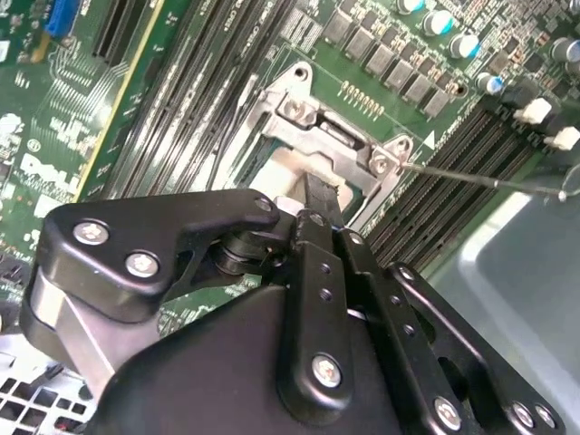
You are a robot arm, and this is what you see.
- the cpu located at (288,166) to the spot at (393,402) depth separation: 8.8 centimetres
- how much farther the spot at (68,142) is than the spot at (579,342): 3.1 centimetres
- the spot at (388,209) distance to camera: 17.9 centimetres
